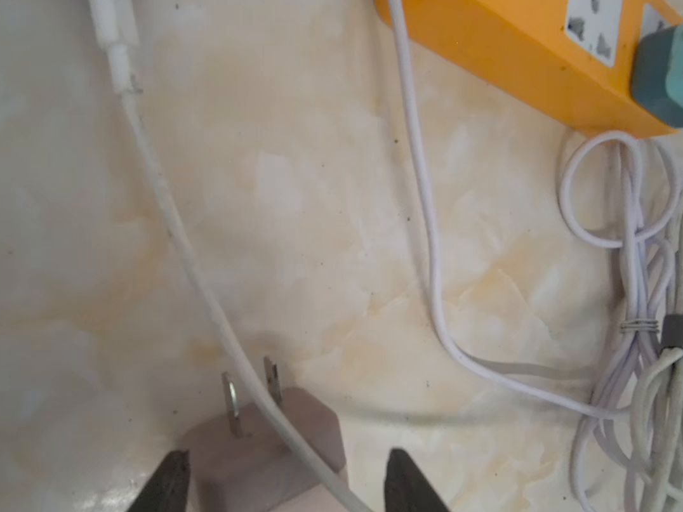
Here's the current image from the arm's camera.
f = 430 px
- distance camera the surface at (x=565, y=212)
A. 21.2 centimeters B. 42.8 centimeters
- A
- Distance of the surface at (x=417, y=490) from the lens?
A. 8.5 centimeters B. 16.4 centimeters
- A
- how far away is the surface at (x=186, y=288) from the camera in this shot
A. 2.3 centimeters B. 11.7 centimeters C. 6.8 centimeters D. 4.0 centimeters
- B
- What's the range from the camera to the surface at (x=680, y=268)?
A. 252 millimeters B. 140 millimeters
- A
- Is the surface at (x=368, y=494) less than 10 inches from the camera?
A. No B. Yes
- B
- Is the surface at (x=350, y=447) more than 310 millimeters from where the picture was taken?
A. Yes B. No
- B
